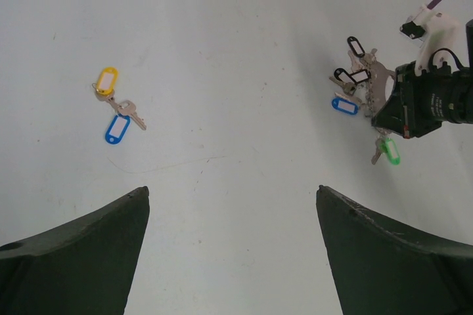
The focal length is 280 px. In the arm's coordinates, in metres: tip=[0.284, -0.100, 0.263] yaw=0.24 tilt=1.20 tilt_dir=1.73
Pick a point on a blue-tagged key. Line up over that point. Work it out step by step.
Blue-tagged key: pixel (120, 121)
Spot straight below the gripper: (199, 229)
Offset right in the picture ≈ -0.119 m
Offset up in the picture ≈ 0.149 m
Picture right, in the arm's axes = (cos(yaw), sin(yaw)) = (cos(0.24), sin(0.24)) = (0.971, 0.238)
Picture up, in the arm's axes = (-sin(yaw), cos(yaw)) = (-0.238, 0.971)
Move = offset right · picture right + offset up · picture up = -0.119 · (0.971, 0.238) + 0.149 · (-0.238, 0.971) = (-0.151, 0.116) m
Target = tip + move = (0.284, -0.100) + (-0.151, 0.116) = (0.133, 0.016) m
Distance to move = √((-0.151)² + 0.116²) = 0.190 m
Lined up to begin with (within 0.02 m)? 0.190 ≥ 0.02, so no
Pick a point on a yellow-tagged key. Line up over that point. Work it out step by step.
Yellow-tagged key: pixel (109, 75)
Spot straight below the gripper: (199, 229)
Offset right in the picture ≈ -0.143 m
Offset up in the picture ≈ 0.221 m
Picture right, in the arm's axes = (cos(yaw), sin(yaw)) = (cos(0.24), sin(0.24)) = (0.971, 0.238)
Picture up, in the arm's axes = (-sin(yaw), cos(yaw)) = (-0.238, 0.971)
Move = offset right · picture right + offset up · picture up = -0.143 · (0.971, 0.238) + 0.221 · (-0.238, 0.971) = (-0.191, 0.181) m
Target = tip + move = (0.284, -0.100) + (-0.191, 0.181) = (0.093, 0.081) m
Distance to move = √((-0.191)² + 0.181²) = 0.263 m
Lined up to begin with (within 0.02 m)? 0.263 ≥ 0.02, so no
